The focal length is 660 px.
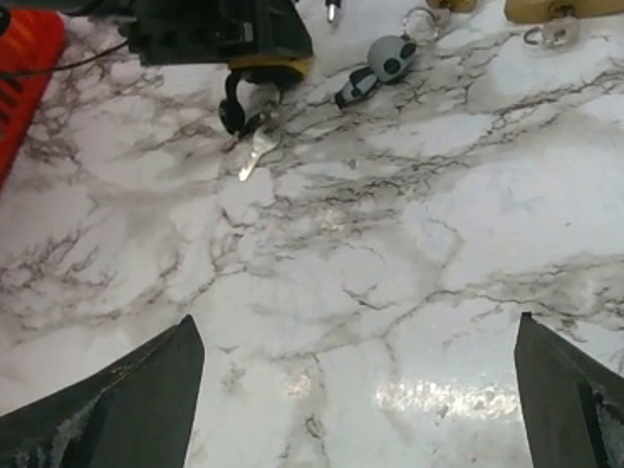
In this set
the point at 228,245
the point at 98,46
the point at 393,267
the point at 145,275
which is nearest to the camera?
the point at 393,267

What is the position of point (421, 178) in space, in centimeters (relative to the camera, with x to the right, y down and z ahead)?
(6.1, -3.0, 36.1)

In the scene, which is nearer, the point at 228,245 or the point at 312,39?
the point at 228,245

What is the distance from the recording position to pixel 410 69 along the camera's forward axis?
0.394 m

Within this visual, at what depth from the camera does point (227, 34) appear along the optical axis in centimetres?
34.6

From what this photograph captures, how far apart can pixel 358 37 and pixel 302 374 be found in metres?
0.218

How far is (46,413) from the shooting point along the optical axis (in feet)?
0.321

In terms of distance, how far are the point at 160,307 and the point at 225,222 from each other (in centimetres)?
6.7

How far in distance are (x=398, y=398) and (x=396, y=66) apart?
189 millimetres

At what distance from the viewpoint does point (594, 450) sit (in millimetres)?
92

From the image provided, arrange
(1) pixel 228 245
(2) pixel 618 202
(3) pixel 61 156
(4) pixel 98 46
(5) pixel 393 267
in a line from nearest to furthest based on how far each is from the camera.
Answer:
(2) pixel 618 202 < (5) pixel 393 267 < (1) pixel 228 245 < (3) pixel 61 156 < (4) pixel 98 46

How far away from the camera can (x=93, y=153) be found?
0.522m

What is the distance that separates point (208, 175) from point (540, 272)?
234 mm

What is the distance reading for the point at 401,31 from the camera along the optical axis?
41.0cm

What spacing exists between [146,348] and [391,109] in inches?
11.24

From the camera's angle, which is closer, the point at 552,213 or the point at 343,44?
the point at 552,213

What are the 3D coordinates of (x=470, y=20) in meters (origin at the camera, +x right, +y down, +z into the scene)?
(0.094, -0.126, 0.386)

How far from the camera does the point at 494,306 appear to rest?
311 millimetres

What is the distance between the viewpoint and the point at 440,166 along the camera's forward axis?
35.8 centimetres

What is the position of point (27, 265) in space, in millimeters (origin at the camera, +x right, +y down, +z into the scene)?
(-209, 24, 509)

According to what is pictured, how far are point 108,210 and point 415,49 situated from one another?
0.247 meters

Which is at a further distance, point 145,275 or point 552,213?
point 145,275

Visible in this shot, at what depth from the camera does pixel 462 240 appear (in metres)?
0.334
